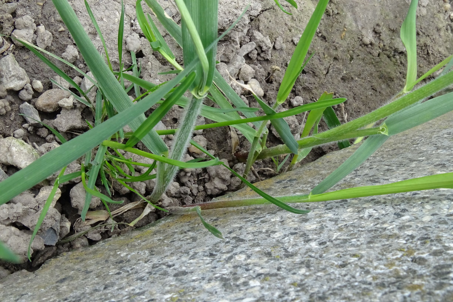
Taking its longest dimension, the gray stone located at (50, 100) measures about 0.6 inches.
Seen from the camera, the bent grass leaf located at (253, 187) lies at a depth of 5.2 inches.
The gray stone located at (50, 100) appears at a camera distance of 6.9 inches.
